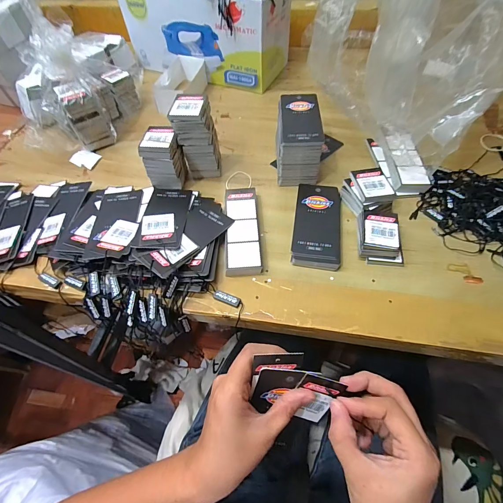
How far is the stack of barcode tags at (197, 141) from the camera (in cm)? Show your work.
Endpoints: (183, 94), (205, 178)
Physical size ~ 11.3 cm
Apparent size = sqrt((205 - 183)**2 + (178 - 94)**2) = 87 px
Focal length ~ 300 px
Depth = focal length * physical size / apparent size = 300 * 11.3 / 87 = 39.0 cm
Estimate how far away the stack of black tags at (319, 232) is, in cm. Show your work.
Endpoints: (322, 186), (316, 268)
Physical size ~ 9.8 cm
Apparent size = sqrt((322 - 316)**2 + (268 - 186)**2) = 82 px
Depth = focal length * physical size / apparent size = 300 * 9.8 / 82 = 35.9 cm
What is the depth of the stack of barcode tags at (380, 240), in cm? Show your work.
Endpoints: (376, 208), (376, 263)
Physical size ~ 6.1 cm
Apparent size = 263 - 208 = 55 px
Depth = focal length * physical size / apparent size = 300 * 6.1 / 55 = 33.3 cm
